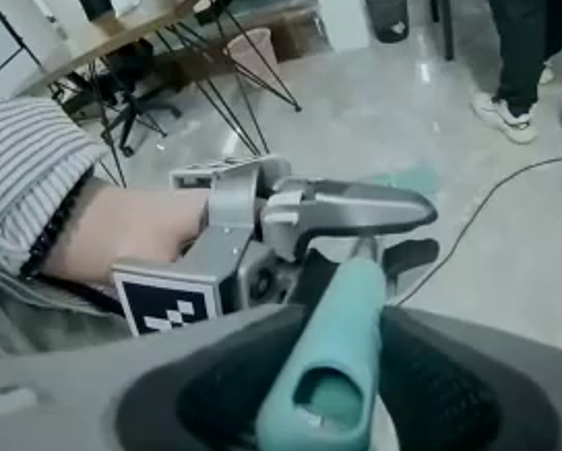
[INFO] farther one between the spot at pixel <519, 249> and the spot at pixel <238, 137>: spot at pixel <238, 137>
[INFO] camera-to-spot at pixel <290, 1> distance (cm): 151.8
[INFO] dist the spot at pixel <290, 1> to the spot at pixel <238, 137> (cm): 88.8
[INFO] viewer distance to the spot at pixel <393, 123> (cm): 114.5
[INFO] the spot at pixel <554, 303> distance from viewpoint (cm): 63.4
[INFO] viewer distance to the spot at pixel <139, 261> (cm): 16.4
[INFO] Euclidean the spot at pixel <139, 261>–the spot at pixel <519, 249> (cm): 93.2
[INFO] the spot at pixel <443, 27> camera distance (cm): 105.1
